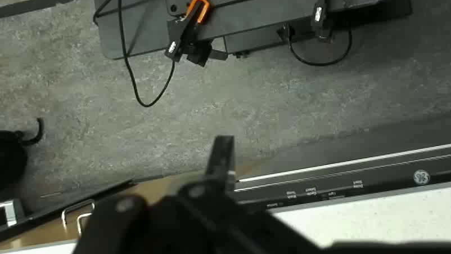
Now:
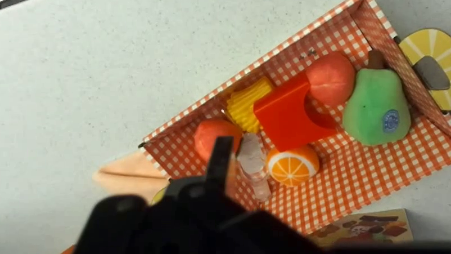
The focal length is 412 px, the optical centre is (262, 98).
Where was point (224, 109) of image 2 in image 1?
out of view
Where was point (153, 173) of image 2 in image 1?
out of view
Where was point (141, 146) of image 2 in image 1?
out of view
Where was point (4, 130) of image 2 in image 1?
out of view
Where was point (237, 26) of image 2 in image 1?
out of view
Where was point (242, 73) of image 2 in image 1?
out of view
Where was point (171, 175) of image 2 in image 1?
out of view
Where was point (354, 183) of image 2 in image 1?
out of view
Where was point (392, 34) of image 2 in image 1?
out of view
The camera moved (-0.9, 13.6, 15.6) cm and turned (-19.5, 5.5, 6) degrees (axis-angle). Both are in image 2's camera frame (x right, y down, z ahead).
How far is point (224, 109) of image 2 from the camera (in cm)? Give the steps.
Match in image 1: out of view, so can't triangulate
Depth ~ 47.6 cm
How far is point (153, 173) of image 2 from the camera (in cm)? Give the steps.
Match in image 1: out of view, so can't triangulate
Depth ~ 53.1 cm
